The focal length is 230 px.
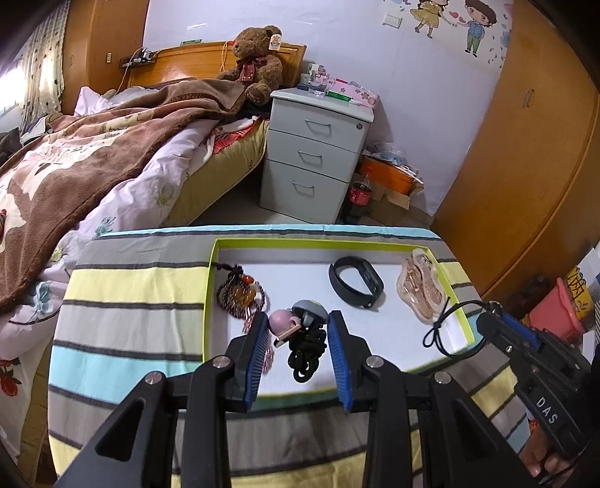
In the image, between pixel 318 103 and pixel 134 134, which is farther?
pixel 318 103

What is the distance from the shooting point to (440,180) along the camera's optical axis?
1129 millimetres

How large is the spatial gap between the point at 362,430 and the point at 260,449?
0.09 meters

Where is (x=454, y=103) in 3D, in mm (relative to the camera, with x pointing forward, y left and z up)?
(805, -845, 832)

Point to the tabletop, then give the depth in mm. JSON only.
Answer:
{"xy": [131, 285], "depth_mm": 196}

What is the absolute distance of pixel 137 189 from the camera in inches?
14.85

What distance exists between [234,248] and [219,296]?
0.174ft

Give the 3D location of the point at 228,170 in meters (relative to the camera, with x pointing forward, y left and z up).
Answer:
(0.730, 0.234, 0.301)

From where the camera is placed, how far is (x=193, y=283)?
215 millimetres

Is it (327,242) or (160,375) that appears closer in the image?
(160,375)

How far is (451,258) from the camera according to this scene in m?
0.33

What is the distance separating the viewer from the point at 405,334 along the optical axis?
0.722 ft

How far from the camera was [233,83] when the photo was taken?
2.542 feet

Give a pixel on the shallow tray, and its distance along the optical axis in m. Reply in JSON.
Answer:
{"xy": [454, 300], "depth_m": 0.230}

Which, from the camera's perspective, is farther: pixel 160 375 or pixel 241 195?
pixel 241 195

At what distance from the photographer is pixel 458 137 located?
92.0cm

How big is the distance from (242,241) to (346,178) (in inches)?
30.36

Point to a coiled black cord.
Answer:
(306, 353)

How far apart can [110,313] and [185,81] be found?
3.297ft

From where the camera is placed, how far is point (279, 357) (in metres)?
0.18
